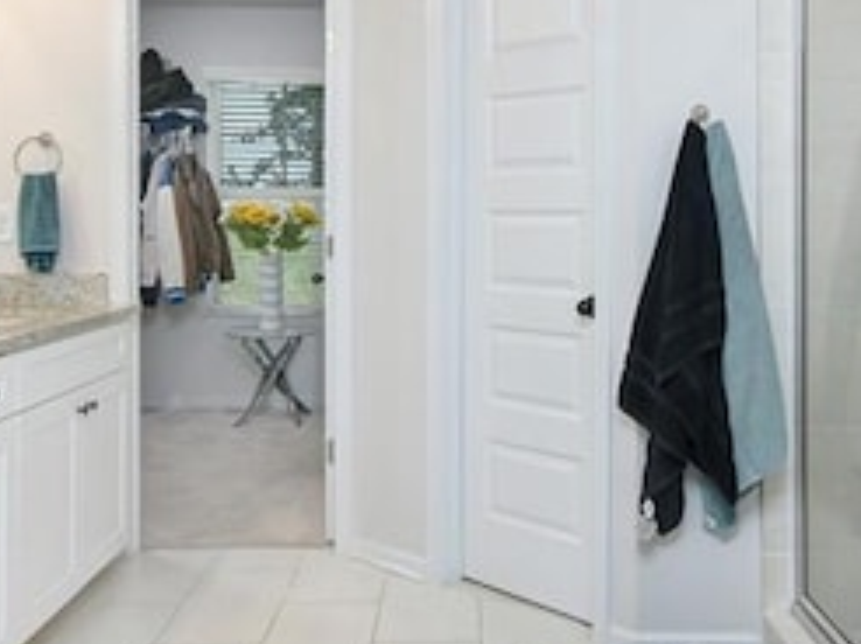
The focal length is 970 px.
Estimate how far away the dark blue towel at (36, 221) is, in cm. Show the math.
Opposite edges: (38, 170), (38, 273)
Real size: about 34.9 cm
Size in pixels = 273 - 170 = 103 px
Depth = focal length * real size / size in pixels = 970 * 34.9 / 103 = 328.7 cm
